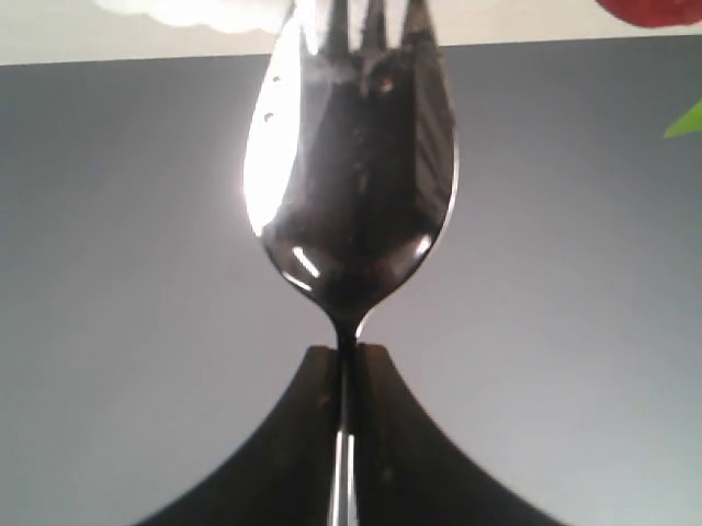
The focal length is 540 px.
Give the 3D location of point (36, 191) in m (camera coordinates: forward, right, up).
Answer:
(0.647, -0.370, 0.058)

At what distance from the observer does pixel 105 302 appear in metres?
0.66

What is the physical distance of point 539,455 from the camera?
67.0cm

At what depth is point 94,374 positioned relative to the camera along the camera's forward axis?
0.65 metres

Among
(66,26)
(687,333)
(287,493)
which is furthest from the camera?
(687,333)

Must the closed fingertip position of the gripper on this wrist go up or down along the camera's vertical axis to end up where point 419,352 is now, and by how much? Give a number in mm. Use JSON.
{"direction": "down", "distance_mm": 108}

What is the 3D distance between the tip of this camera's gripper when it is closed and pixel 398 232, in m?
0.04

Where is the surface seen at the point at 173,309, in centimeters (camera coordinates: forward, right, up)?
(66.4, -21.5, -8.5)

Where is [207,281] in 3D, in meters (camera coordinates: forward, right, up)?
(0.668, -0.175, -0.051)

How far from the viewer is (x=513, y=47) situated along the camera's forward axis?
0.71 metres

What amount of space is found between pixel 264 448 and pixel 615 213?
740 mm

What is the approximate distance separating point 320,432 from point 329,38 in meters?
0.07

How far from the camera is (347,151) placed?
0.10 metres

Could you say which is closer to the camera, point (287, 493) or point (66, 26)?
point (287, 493)

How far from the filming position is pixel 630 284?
27.97 inches

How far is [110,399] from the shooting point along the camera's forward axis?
65.3 centimetres

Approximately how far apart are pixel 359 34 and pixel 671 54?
812 mm

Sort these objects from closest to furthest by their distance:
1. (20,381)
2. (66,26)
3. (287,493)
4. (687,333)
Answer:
(287,493), (66,26), (20,381), (687,333)

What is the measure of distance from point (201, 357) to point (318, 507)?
25.15 inches

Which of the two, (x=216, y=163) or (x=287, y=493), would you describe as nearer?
(x=287, y=493)

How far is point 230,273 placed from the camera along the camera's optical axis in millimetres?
671

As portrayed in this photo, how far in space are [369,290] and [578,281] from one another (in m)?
0.67

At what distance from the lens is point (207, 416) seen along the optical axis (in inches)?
26.06

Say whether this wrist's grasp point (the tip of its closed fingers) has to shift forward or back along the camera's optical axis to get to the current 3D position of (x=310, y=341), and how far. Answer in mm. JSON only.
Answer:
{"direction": "forward", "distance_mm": 556}

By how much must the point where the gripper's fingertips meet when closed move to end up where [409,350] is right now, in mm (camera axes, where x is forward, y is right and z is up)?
(554, 76, -105)

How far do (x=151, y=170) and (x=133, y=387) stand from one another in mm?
263

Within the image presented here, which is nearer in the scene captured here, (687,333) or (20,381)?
(20,381)
